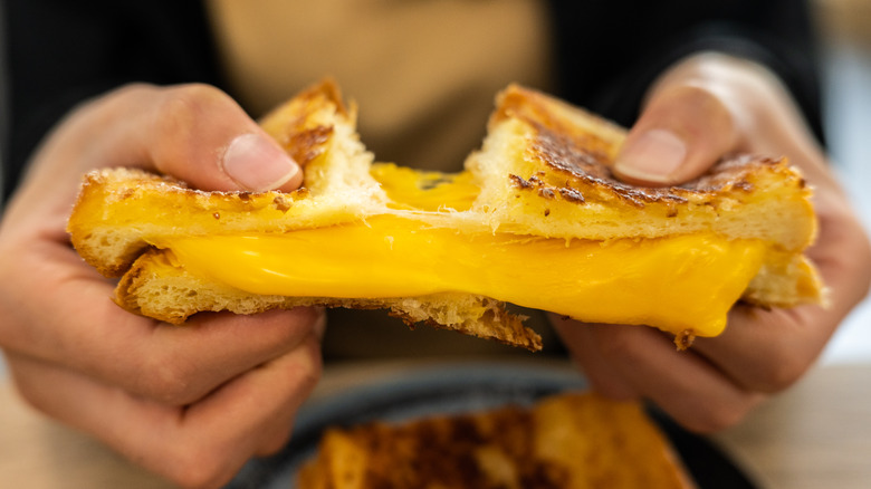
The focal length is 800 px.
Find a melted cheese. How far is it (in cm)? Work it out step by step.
Location: (488, 264)
Edges: (162, 246), (747, 281)
Size in the image = √((747 − 162)² + (281 − 246)²) = 586 px
Physical size ≈ 11.4 cm
Distance from the camera = focal length × physical size ÷ size in the image = 800 × 11.4 ÷ 586 = 15.6 cm
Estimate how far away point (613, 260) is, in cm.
15.5
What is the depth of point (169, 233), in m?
0.15
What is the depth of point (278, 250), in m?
0.15
